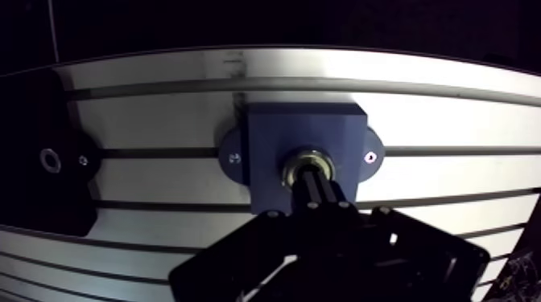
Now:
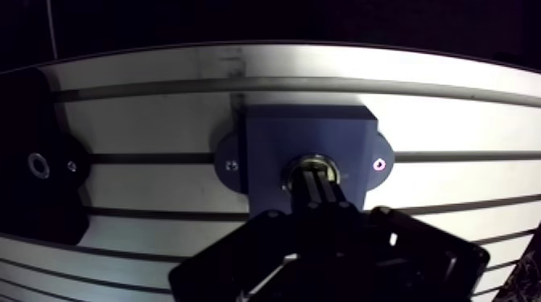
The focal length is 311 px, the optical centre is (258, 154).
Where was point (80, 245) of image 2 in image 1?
[87, 238]
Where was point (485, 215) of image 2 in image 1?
[474, 208]
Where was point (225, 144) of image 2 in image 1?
[228, 139]
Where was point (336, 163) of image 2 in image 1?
[331, 158]
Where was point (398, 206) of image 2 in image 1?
[390, 198]
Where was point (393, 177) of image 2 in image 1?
[383, 170]
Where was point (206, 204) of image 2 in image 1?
[210, 196]
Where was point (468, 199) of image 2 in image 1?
[457, 192]
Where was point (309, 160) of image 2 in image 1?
[306, 155]
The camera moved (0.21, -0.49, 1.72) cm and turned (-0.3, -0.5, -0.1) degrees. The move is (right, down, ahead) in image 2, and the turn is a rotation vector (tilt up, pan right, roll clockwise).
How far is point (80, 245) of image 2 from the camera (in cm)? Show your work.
Match in image 1: (87, 238)
Lens distortion: too large to triangulate
Depth by eye ~ 25.3 cm
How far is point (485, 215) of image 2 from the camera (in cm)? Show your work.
Match in image 1: (474, 208)
Lens distortion: too large to triangulate
Depth by eye ~ 22.9 cm
